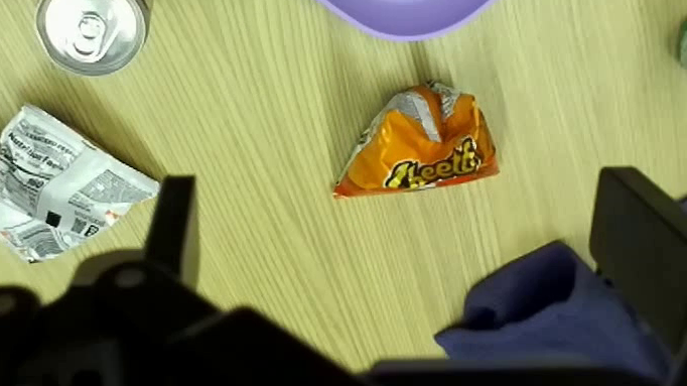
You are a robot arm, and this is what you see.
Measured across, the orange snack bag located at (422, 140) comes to 3.3 inches.
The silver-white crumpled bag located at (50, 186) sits 19.7 inches from the camera.
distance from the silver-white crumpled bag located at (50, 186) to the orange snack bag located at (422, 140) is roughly 9.8 inches
